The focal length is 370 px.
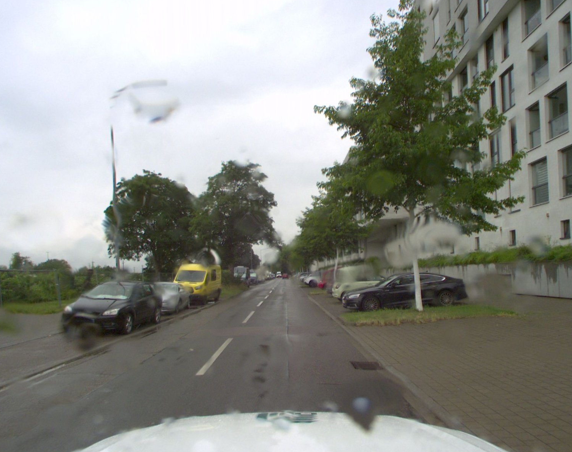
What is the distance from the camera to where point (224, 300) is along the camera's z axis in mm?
26263

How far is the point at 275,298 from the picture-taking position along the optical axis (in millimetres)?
24653

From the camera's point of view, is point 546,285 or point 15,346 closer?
point 15,346

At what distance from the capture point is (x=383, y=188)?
956cm

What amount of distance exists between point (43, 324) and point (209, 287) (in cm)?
1051

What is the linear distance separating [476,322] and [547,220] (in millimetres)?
12370

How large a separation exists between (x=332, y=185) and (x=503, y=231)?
16375 millimetres

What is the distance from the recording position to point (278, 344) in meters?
7.85

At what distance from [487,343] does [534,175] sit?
16.7 m

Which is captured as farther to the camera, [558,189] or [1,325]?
[558,189]

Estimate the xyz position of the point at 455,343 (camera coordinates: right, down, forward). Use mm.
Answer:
(3455, 2380, 7356)

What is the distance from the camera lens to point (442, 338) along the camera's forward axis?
25.9ft

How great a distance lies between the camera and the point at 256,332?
956cm

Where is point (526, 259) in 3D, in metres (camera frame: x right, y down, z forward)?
(10.07, 1.44, 15.55)

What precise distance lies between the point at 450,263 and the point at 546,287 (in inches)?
321

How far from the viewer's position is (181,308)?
54.6ft

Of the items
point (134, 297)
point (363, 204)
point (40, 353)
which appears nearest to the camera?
point (40, 353)

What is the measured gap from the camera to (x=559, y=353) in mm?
6003

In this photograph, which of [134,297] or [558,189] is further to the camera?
[558,189]

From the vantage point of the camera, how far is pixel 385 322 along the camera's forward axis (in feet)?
34.3

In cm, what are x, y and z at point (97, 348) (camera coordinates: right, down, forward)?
(-462, 296, 869)

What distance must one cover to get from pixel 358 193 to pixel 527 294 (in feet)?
34.2

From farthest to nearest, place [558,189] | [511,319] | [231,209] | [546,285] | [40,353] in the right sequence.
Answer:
[231,209], [558,189], [546,285], [511,319], [40,353]
